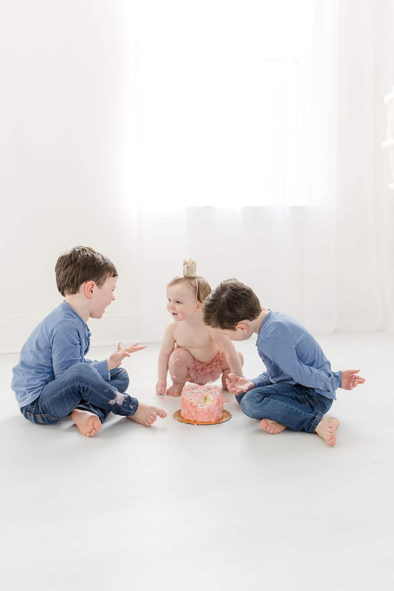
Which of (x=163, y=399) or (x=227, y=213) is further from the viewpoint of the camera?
(x=227, y=213)

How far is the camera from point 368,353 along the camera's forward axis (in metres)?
2.44

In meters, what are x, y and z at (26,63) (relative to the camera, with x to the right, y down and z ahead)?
(-0.81, -1.09, 2.45)

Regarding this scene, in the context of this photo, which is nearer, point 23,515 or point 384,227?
point 23,515

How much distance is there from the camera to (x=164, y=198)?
2609 mm

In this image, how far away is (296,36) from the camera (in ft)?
9.27

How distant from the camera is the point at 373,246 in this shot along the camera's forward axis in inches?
118

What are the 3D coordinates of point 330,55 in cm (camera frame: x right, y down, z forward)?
(73, -131, 285)

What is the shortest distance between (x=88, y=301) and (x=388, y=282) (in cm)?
202

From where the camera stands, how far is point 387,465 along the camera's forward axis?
1249 mm

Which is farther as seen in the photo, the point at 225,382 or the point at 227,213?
the point at 227,213

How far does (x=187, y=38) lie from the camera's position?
2588mm

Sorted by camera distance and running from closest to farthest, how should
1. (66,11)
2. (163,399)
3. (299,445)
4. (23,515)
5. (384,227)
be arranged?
(23,515)
(299,445)
(163,399)
(66,11)
(384,227)

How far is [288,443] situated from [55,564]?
0.70 metres

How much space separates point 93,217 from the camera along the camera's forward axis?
262 centimetres

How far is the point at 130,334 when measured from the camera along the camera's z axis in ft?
8.96

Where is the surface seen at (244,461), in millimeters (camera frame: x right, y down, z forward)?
(116, 406, 1270)

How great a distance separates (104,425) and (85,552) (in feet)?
2.10

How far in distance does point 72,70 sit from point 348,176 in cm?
160

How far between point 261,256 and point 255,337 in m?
0.45

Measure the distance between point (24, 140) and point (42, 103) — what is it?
19 cm

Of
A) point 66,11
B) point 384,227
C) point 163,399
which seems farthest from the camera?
point 384,227

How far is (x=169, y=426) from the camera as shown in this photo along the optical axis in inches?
60.0
